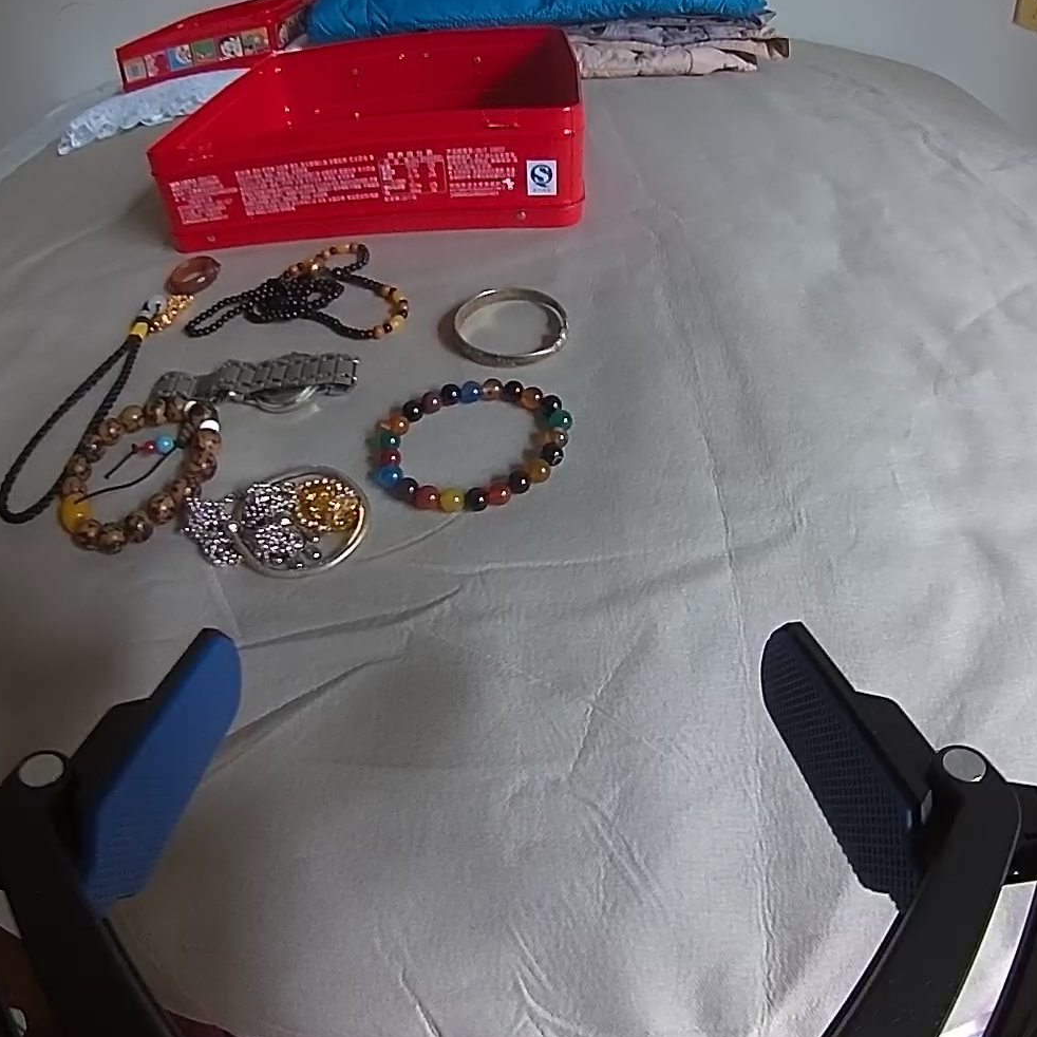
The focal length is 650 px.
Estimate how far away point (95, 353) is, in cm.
28.8
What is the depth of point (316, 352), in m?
0.27
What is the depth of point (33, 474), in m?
0.23
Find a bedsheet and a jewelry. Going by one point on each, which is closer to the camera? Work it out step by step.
Bedsheet: pixel (503, 833), depth: about 14.1 cm
Jewelry: pixel (555, 423), depth: about 23.0 cm
Comparison: 14.1 < 23.0
Answer: bedsheet
